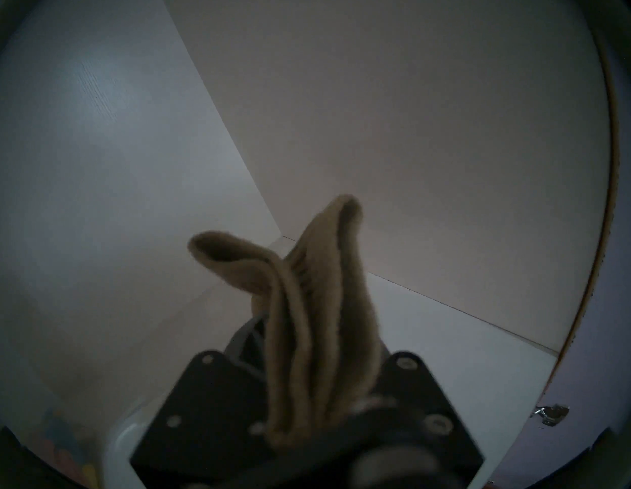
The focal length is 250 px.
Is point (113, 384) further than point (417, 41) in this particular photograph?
Yes

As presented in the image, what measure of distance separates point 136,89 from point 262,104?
249 mm

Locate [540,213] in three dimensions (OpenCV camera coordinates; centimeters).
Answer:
(14.5, -1.9, 13.7)

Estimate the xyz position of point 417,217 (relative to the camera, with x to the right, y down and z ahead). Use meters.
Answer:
(0.096, -0.025, 0.227)

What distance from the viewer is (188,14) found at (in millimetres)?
298

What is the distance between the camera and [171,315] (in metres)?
0.476

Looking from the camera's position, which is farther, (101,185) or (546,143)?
(101,185)

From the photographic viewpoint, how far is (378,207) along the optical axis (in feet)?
0.863

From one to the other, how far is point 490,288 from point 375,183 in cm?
14.6

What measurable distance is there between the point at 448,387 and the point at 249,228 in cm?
45.5

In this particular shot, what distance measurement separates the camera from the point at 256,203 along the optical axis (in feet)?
1.737

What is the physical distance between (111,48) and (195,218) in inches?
13.43

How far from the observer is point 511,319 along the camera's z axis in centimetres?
20.5

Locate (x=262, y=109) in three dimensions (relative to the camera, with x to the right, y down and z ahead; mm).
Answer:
(-71, -184, 318)

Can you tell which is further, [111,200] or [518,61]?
[111,200]

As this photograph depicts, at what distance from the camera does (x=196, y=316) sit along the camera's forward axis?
441 mm

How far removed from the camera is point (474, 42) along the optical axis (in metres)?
0.108

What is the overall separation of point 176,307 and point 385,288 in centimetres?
41.5

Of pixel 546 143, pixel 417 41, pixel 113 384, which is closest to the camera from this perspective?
pixel 546 143

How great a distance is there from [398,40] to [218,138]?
402 mm

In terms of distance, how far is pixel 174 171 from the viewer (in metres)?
0.424

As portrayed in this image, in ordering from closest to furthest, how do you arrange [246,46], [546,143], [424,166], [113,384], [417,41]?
[546,143]
[417,41]
[424,166]
[246,46]
[113,384]

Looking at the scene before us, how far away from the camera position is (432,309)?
27.3cm
